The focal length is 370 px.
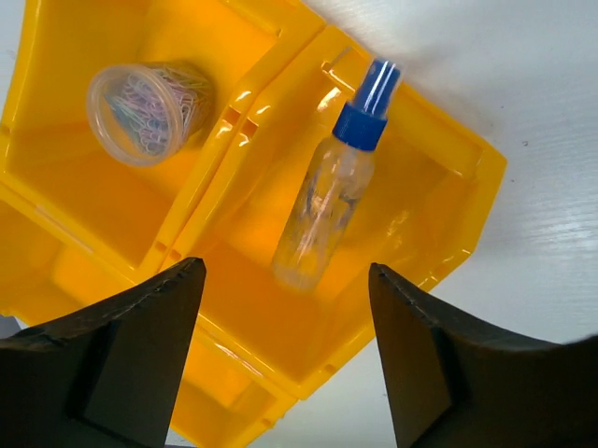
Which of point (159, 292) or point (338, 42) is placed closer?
point (159, 292)

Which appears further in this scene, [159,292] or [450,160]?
[450,160]

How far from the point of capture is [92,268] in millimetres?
337

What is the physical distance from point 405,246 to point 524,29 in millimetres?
132

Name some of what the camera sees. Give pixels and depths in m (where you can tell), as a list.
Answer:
- clear tube (322, 205)
- tray (448, 140): 0.186 m

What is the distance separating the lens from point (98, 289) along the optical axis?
346mm

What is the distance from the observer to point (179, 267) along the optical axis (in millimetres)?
131

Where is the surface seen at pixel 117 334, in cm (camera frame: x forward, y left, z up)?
(8.2, 4.1, -2.4)

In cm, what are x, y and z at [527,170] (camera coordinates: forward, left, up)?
(21.7, -13.6, 3.4)

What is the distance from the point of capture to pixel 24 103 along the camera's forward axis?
0.653 ft

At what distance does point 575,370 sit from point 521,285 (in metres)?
0.233

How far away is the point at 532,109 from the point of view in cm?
20.4

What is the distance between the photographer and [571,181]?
213 mm

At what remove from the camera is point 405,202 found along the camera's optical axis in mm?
243

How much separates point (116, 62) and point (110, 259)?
4.99 inches

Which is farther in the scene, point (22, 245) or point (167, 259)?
point (22, 245)

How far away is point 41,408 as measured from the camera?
0.061 m

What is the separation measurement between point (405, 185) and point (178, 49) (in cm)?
17.3
